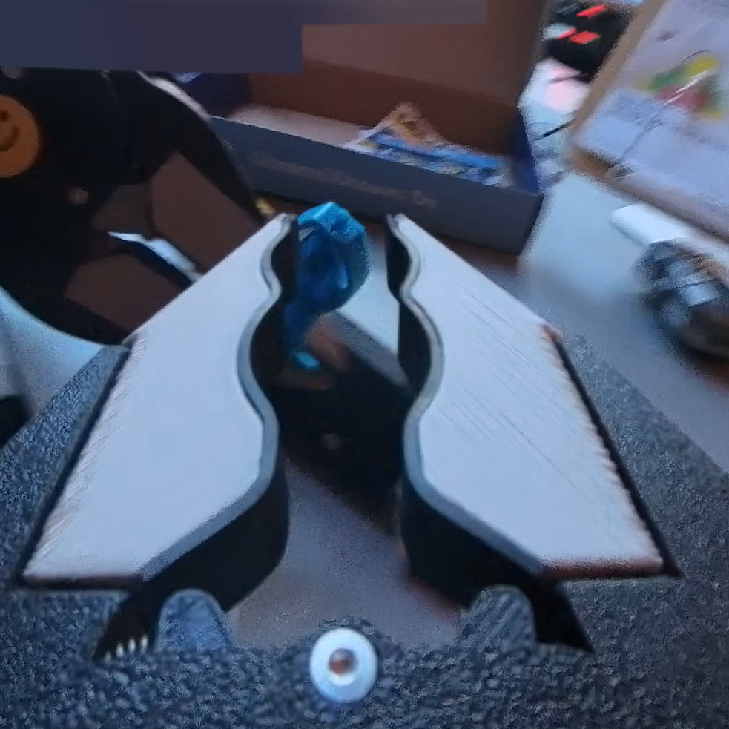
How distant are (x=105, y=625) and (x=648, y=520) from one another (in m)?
0.06

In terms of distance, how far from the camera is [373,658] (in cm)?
5.7

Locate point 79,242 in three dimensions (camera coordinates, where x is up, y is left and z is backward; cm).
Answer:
(4.3, 9.6, -19.4)

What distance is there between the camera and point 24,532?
68mm

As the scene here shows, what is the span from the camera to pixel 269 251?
11.5cm

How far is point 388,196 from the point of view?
0.47 meters

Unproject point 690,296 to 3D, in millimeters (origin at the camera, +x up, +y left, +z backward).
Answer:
(51, -218, -405)

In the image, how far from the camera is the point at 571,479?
0.251 ft

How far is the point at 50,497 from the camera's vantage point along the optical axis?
0.07 m

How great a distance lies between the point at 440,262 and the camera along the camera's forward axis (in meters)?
0.12

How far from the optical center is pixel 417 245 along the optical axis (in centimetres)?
11.8

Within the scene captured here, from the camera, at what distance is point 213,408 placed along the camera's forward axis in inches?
3.29

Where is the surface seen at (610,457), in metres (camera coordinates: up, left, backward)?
(-0.011, -0.031, -0.079)
